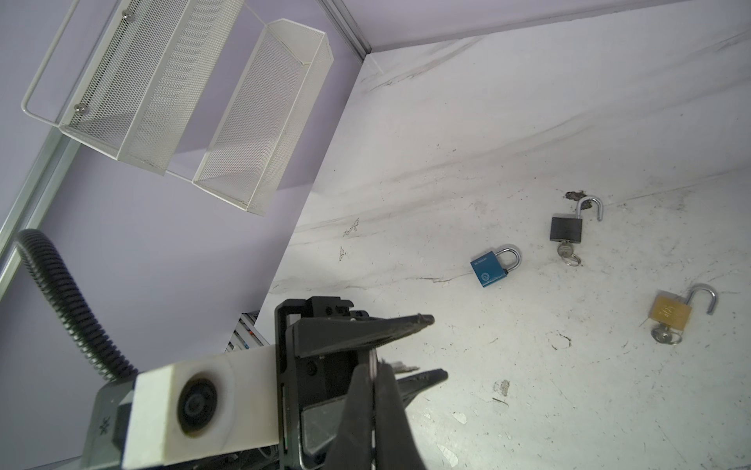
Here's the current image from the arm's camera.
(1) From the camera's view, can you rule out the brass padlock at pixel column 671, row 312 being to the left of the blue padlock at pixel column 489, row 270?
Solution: yes
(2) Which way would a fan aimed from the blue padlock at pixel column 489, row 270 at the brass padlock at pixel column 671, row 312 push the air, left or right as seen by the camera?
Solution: right
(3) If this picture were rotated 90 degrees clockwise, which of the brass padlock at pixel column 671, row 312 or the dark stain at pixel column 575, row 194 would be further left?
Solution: the brass padlock
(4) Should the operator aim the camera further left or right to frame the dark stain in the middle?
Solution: right
